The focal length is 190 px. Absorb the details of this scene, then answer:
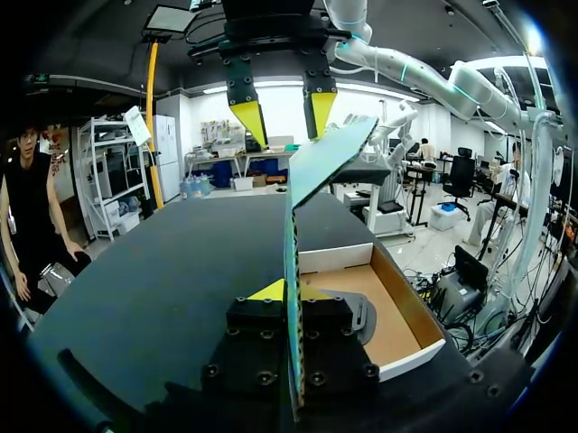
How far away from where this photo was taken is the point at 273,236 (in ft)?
1.30

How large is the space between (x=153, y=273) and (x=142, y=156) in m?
3.67

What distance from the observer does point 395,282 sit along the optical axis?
209mm

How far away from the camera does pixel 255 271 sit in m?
0.29

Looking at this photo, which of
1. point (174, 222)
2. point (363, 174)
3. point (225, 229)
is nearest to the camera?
point (225, 229)

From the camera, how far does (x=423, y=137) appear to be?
4.76m

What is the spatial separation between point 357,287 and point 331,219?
24.9cm

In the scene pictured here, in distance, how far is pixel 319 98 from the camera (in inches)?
4.91

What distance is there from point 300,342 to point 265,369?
0.02 m

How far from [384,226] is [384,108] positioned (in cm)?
126.3

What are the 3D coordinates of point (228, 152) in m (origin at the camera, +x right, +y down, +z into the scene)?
(-1.471, -1.431, 4.244)

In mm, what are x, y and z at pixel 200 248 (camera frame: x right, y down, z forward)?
(-184, 76, 358)

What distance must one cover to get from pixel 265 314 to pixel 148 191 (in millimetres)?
3946

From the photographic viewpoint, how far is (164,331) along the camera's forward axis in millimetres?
162

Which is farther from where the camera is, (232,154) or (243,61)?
(232,154)

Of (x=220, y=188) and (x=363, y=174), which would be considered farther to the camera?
(x=220, y=188)

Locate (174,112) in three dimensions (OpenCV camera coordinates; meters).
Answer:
(-2.885, -2.484, 3.642)

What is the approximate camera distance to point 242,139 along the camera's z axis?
456.2cm

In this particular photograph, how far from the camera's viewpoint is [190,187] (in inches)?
134.22

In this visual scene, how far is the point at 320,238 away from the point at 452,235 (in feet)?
7.73

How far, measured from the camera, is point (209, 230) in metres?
0.44

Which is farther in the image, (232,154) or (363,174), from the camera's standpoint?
(232,154)

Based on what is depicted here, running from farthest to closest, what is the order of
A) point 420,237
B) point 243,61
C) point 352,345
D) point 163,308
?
1. point 420,237
2. point 163,308
3. point 243,61
4. point 352,345
